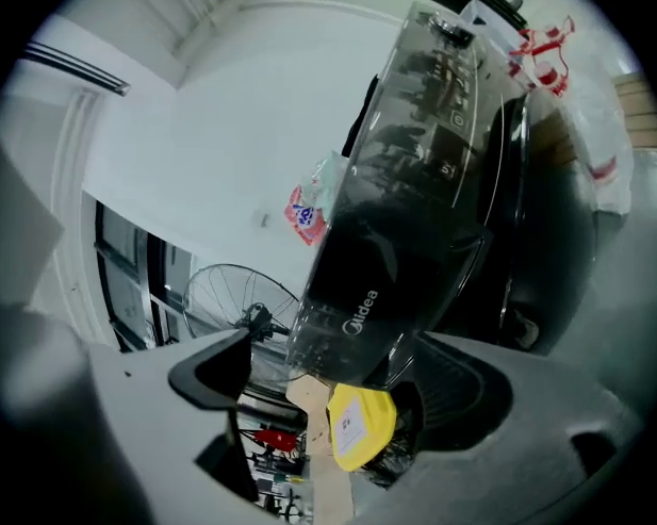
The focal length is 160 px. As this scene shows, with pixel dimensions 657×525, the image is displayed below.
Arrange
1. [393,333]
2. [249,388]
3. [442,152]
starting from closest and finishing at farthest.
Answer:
[442,152]
[393,333]
[249,388]

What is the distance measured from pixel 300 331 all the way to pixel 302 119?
1079 millimetres

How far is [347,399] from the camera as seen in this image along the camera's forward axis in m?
0.525

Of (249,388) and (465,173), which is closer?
(465,173)

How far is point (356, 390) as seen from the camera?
50.3 cm

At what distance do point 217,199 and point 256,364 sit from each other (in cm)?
176.4

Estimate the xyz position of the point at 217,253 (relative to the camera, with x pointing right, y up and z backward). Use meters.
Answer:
(-0.748, 0.052, -0.960)

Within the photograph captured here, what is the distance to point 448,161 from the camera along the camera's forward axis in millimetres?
99

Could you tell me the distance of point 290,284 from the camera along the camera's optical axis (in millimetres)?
1013

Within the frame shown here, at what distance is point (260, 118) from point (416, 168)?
3.665ft

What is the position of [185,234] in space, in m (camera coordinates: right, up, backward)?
(-1.030, 0.190, -0.926)

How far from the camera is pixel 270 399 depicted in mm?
1748

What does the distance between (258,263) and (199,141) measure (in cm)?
95.7

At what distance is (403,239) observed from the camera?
0.122 meters

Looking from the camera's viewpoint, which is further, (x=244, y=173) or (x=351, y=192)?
(x=244, y=173)

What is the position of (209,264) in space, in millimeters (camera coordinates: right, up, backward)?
(-1099, -28, -1286)

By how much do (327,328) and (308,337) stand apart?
25mm

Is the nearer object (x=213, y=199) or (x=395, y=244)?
(x=395, y=244)

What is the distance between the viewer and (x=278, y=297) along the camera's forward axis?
101.6cm

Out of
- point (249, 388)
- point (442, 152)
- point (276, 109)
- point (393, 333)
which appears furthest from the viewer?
point (249, 388)

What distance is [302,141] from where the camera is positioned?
30.60 inches

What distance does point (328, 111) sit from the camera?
724 mm

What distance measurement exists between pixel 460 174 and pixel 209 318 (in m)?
1.784
